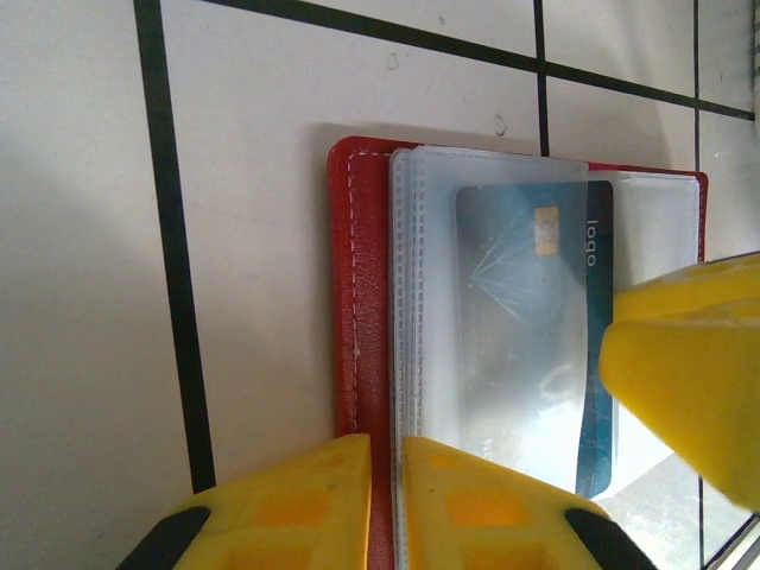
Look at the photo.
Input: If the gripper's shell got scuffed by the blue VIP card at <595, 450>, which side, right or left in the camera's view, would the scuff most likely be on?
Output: Right.
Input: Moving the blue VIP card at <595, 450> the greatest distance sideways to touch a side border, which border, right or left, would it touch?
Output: Left.
